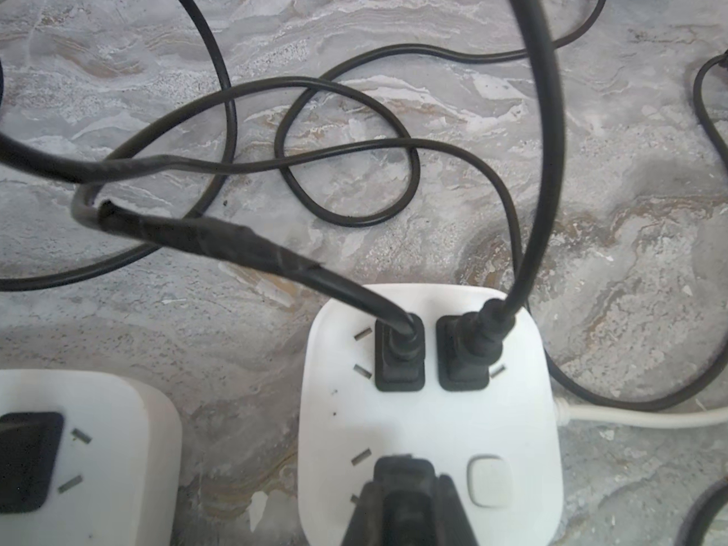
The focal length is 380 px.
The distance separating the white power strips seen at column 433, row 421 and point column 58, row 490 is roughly 12.2 cm.
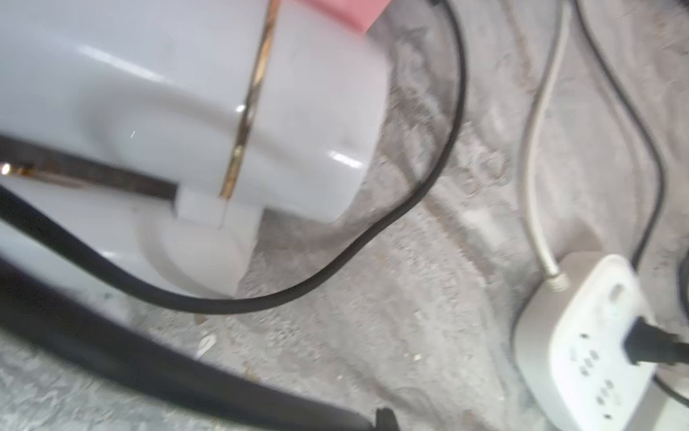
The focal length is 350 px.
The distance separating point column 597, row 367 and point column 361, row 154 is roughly 20.1 cm.
